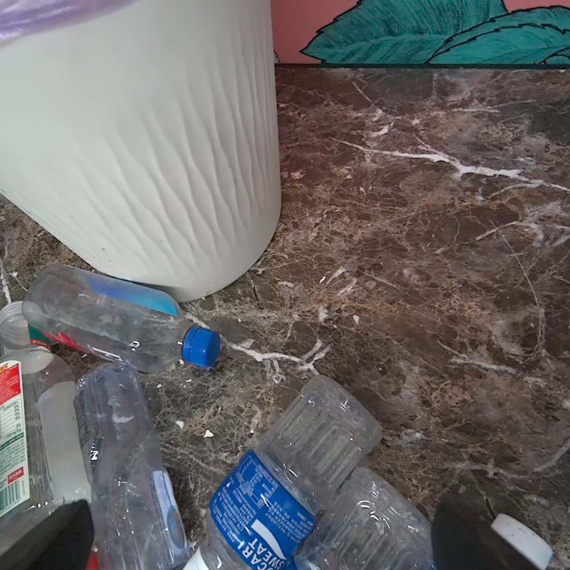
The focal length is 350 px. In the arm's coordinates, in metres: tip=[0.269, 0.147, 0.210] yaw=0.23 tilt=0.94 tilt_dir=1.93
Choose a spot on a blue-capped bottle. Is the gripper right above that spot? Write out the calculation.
Blue-capped bottle: at (109, 324)
Where the gripper would land: (296, 515)
Gap right in the picture ≈ -0.148 m
Gap up in the picture ≈ 0.134 m
Picture right, in the arm's axes = (cos(yaw), sin(yaw)) = (cos(0.23), sin(0.23)) = (0.974, 0.228)
Picture up, in the arm's axes = (-sin(yaw), cos(yaw)) = (-0.228, 0.974)
Move = gap right * picture right + gap up * picture up = -0.148 * (0.974, 0.228) + 0.134 * (-0.228, 0.974) = (-0.175, 0.097) m
Goal = tip + move = (0.269, 0.147) + (-0.175, 0.097) = (0.094, 0.244) m
Length of the move = sqrt((-0.175)^2 + 0.097^2) = 0.200 m
Lined up (within 0.02 m)? 0.200 >= 0.02, so no
